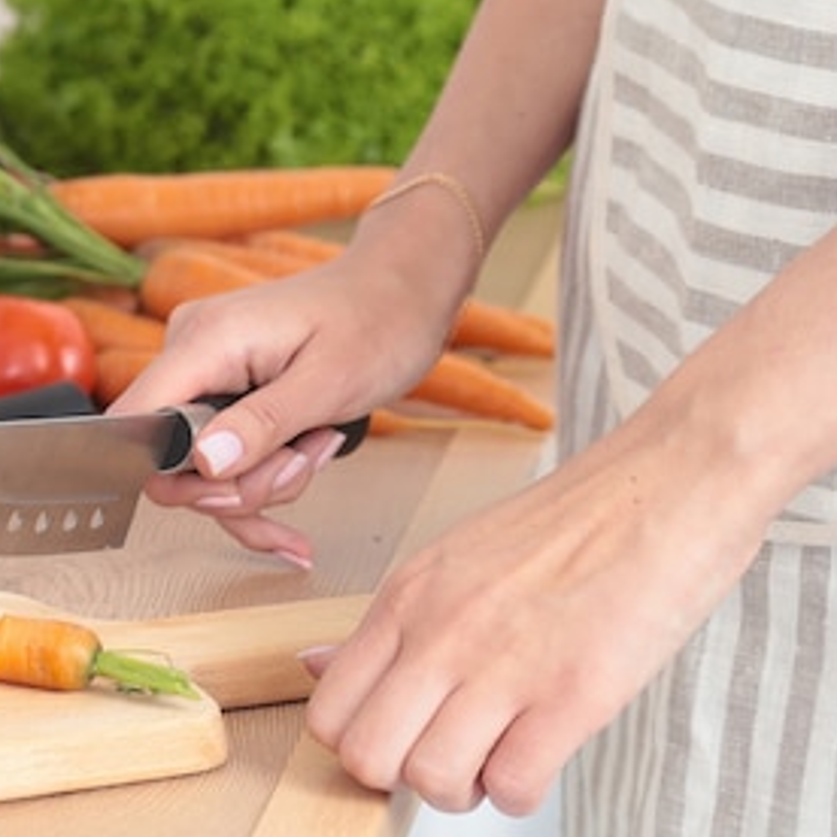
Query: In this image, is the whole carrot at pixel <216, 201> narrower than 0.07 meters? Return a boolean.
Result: true
